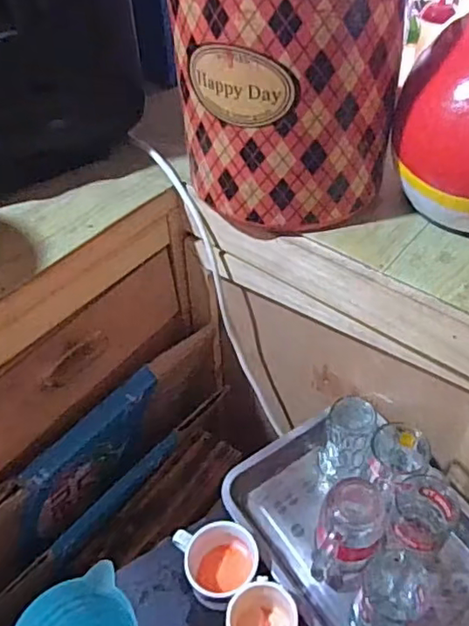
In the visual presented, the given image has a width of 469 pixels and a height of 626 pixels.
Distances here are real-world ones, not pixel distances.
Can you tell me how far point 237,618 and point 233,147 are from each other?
54.3cm

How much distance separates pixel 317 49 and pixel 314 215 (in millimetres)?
201

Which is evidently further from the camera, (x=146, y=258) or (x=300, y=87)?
(x=146, y=258)

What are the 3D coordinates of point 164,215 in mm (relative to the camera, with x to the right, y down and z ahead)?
(-98, -140, 825)

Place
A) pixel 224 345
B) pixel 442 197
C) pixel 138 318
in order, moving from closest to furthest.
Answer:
pixel 442 197
pixel 138 318
pixel 224 345

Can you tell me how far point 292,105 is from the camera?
604 mm

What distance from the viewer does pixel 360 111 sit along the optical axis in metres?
0.627

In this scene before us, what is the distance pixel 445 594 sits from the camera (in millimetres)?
704

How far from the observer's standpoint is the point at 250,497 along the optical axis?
0.792m

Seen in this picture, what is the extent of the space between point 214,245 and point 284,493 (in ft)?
1.193

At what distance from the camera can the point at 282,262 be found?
0.767 m

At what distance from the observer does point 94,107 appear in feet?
2.574

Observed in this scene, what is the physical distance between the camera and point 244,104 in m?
0.616

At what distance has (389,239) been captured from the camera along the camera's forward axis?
709 mm

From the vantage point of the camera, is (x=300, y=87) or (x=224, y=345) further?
(x=224, y=345)

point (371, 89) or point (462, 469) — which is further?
point (462, 469)

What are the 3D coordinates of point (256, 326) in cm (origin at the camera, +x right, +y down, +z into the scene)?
(3.7, 2.1, 92.5)

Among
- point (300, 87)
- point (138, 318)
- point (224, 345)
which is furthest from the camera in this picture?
point (224, 345)

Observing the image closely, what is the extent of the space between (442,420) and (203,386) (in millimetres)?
423

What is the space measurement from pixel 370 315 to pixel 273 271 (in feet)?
0.518

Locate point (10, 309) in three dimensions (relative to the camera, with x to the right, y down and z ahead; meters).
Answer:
(-0.265, -0.005, 0.698)

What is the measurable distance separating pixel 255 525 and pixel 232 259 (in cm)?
36.8

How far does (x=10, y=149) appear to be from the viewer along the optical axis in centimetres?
75.8
